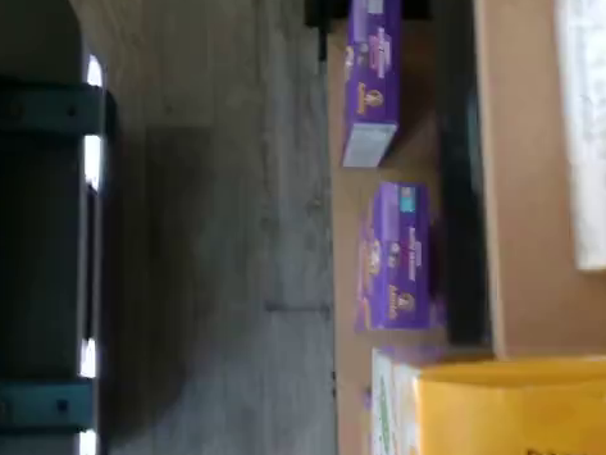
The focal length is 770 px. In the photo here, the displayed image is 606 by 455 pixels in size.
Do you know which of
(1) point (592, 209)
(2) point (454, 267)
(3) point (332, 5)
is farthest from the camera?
(3) point (332, 5)

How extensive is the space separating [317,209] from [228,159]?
13.3 centimetres

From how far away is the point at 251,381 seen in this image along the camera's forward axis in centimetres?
97.3

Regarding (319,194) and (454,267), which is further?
(319,194)

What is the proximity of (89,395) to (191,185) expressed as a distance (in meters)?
0.44

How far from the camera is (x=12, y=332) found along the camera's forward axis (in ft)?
2.10

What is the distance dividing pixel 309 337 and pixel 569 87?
2.447 ft

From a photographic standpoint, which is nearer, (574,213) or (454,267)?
(574,213)

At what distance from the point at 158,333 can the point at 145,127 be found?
0.27 meters

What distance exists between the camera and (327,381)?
0.98 metres

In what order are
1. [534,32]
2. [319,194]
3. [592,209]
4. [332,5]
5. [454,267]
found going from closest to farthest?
[592,209], [534,32], [454,267], [332,5], [319,194]

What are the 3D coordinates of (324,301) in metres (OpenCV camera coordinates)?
(0.028, 0.096, 0.993)

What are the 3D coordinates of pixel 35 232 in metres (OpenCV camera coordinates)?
(-0.220, 0.004, 0.654)

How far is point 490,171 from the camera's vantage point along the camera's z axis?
0.27 meters

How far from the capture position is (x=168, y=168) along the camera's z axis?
3.319ft

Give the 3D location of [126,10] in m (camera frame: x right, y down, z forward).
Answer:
(-0.233, -0.286, 1.044)

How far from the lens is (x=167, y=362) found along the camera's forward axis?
973 millimetres

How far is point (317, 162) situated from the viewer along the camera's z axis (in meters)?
1.02

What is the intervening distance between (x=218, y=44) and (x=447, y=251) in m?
0.78

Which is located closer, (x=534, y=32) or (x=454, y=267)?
(x=534, y=32)

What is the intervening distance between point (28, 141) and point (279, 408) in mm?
473

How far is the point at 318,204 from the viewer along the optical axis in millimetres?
1014

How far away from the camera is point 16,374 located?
63.2cm
